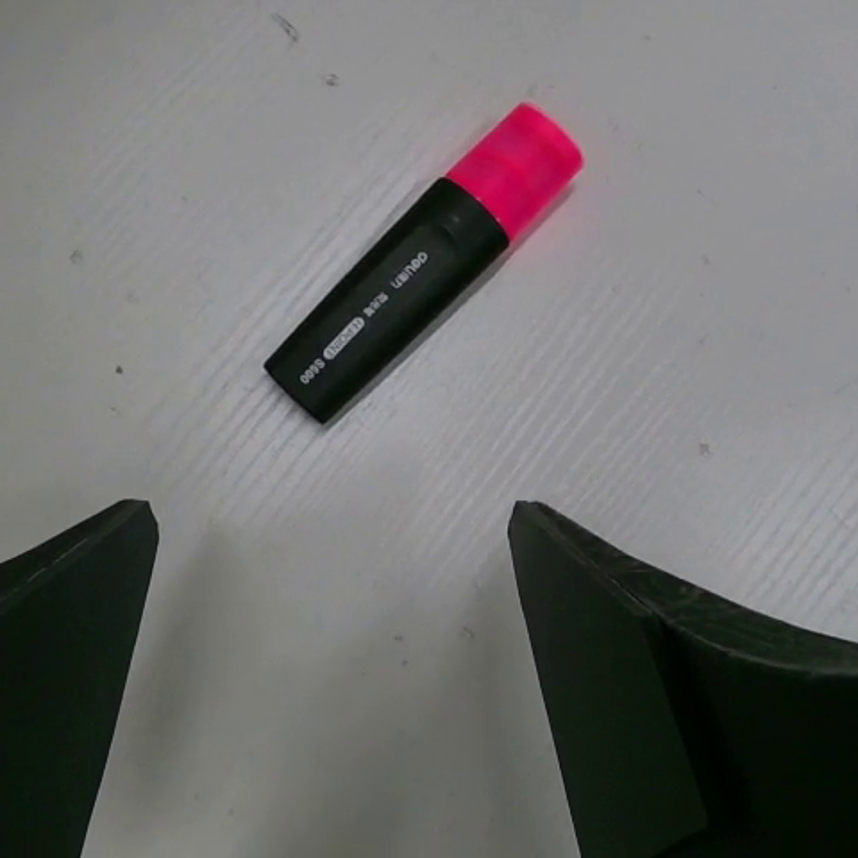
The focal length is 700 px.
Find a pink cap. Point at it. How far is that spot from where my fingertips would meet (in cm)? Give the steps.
Where the fingertips would meet: pixel (329, 515), depth ≈ 14.9 cm
Pink cap: pixel (524, 161), depth ≈ 19.0 cm
Ahead = object depth − fingertip depth = 19.0 − 14.9 = 4.1 cm
Right of the fingertips ≈ 5.1 cm
Down from the fingertips ≈ -9.2 cm
Straight-line distance = √(ahead² + right² + down²) = √(4.1² + 5.1² + (-9.2)²) = 11.3 cm
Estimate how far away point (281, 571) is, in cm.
19.5
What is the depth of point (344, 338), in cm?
18.8
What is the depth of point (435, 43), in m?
0.21
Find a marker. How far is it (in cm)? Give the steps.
Location: (497, 192)
Opposite edges: (291, 396), (559, 128)
Apparent span = √((559 − 291)² + (396 − 128)²) = 379 px
Actual span ≈ 10.4 cm
Depth = focal length × actual span ÷ apparent span = 700 × 10.4 ÷ 379 = 19.2 cm
